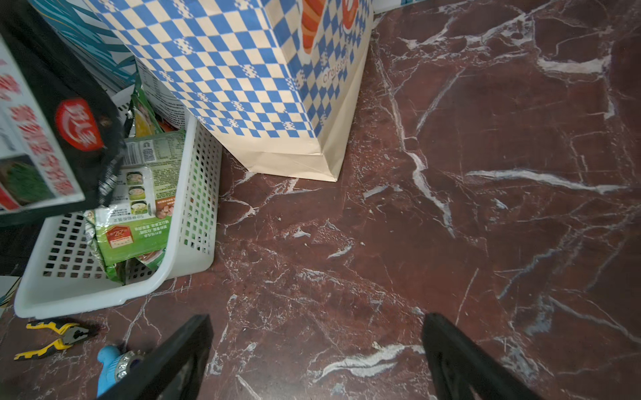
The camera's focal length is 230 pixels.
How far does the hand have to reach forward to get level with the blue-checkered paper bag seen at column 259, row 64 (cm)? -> 13.2 centimetres more.
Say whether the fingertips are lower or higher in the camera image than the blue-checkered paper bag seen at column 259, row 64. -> In the camera image, the fingertips appear lower than the blue-checkered paper bag seen at column 259, row 64.
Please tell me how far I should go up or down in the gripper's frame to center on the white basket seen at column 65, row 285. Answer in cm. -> In gripper coordinates, the vertical correction needed to align with the white basket seen at column 65, row 285 is 16.8 centimetres down.
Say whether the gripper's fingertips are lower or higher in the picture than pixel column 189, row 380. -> In the picture, the gripper's fingertips appear higher than pixel column 189, row 380.
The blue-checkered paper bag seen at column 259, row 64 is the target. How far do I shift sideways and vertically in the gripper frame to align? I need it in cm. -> Shift 4.4 centimetres to the left and 9.5 centimetres up.
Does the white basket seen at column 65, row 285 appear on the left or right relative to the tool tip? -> Left for the white basket seen at column 65, row 285.
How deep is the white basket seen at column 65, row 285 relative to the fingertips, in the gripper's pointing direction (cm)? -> 17.5 centimetres or so.
